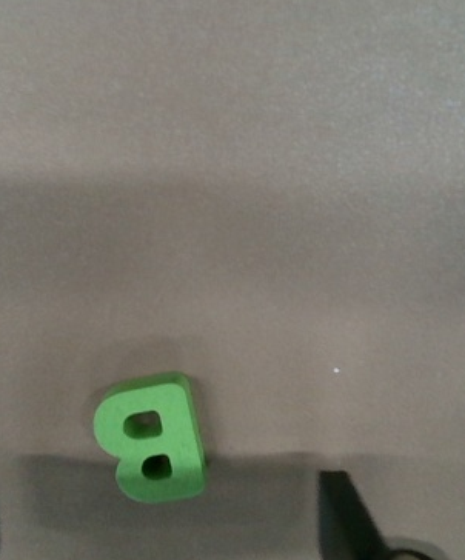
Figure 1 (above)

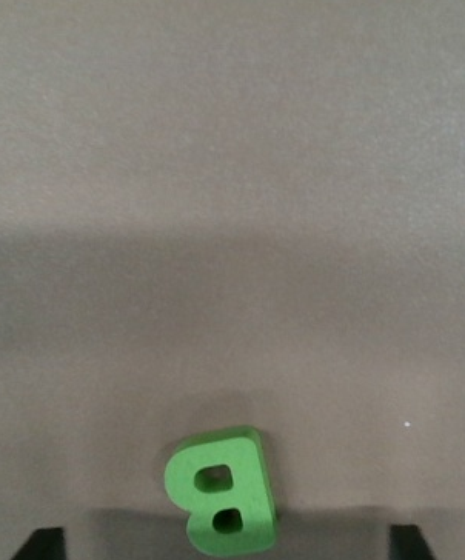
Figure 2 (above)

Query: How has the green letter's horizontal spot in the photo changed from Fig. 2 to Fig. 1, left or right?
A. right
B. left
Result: B.
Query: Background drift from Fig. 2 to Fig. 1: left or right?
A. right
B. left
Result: B.
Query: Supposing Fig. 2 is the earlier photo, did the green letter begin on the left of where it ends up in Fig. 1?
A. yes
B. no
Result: B.
